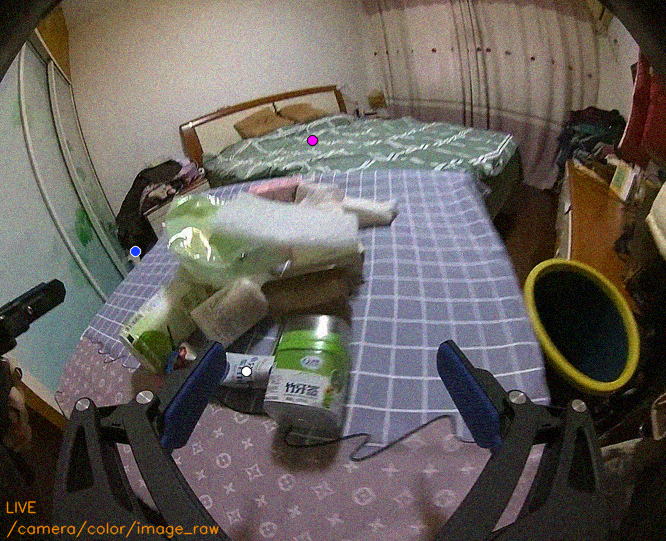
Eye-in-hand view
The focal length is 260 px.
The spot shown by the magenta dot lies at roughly 1.78 metres from the camera.
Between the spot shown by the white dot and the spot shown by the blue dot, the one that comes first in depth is the spot shown by the white dot.
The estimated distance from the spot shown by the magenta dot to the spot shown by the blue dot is 1.69 metres.
